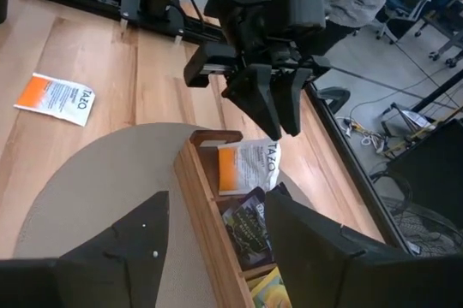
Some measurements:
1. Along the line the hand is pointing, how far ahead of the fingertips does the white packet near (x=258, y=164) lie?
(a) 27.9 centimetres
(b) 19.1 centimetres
(b)
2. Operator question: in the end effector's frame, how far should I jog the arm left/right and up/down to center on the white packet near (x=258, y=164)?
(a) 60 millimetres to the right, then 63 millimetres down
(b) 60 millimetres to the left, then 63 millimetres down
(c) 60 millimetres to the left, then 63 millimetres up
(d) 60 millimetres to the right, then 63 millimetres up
(a)
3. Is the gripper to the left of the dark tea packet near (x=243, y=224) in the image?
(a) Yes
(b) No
(a)
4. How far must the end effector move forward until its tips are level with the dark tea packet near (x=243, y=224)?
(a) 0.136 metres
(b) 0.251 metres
(a)
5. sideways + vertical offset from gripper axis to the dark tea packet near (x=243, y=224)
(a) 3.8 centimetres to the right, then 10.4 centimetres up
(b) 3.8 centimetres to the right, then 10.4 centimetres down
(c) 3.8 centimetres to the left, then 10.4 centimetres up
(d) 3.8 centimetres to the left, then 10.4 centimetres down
(b)
